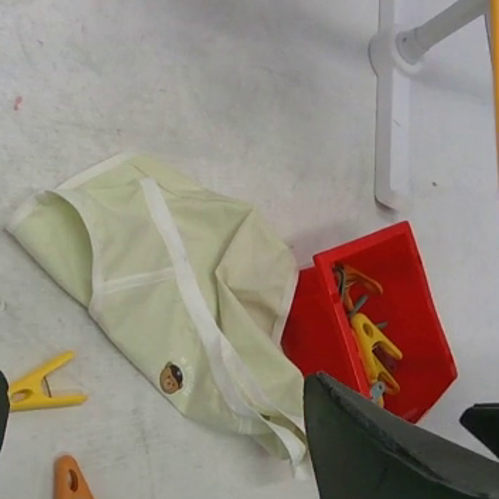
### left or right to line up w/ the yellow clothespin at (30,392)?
Left

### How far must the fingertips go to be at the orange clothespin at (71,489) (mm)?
230 millimetres

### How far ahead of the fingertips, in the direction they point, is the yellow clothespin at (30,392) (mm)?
102 millimetres

